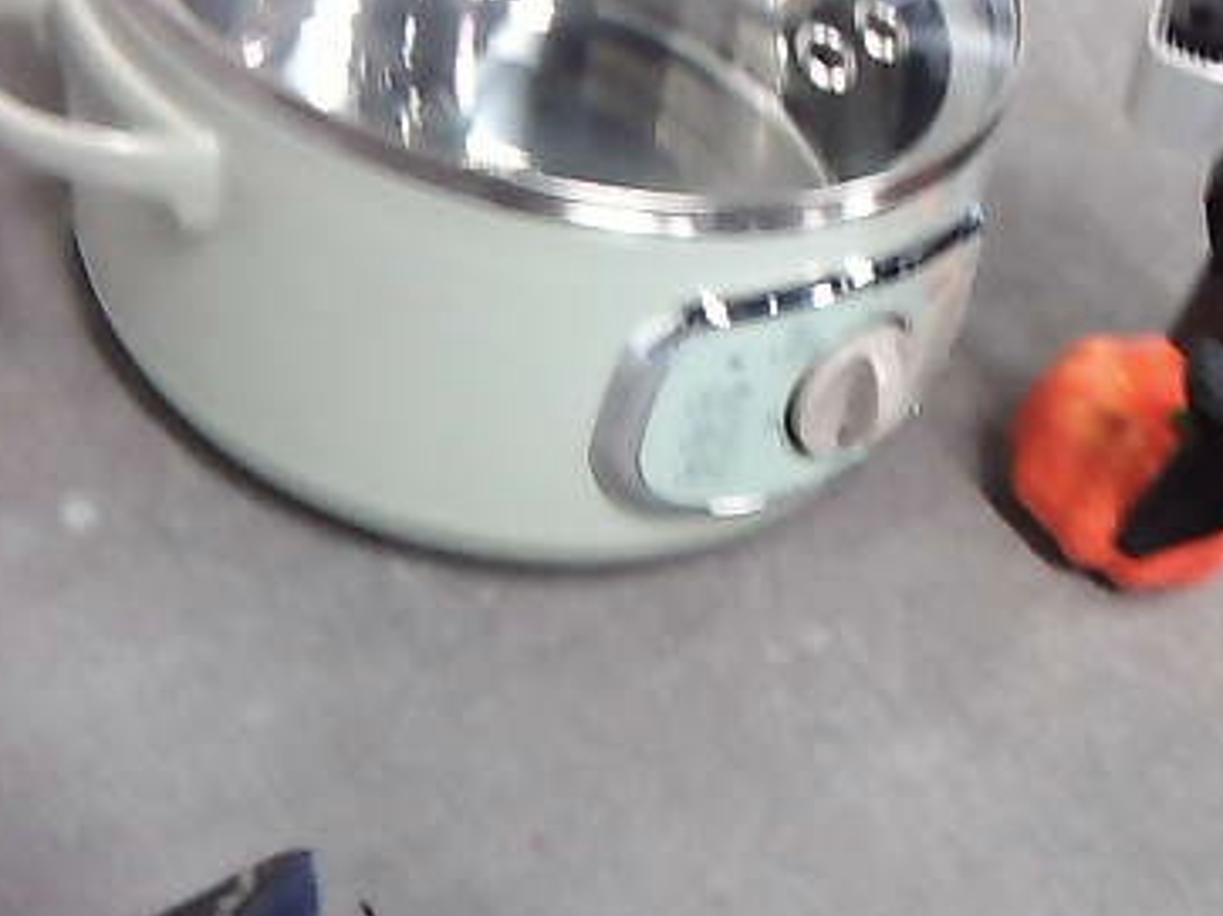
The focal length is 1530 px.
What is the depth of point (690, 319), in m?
0.348
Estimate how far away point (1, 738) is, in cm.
36.7
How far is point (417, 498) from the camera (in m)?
0.390
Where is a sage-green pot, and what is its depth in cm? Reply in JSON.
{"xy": [373, 346], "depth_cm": 35.5}
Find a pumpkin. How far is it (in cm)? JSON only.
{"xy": [1103, 447], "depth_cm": 46.2}
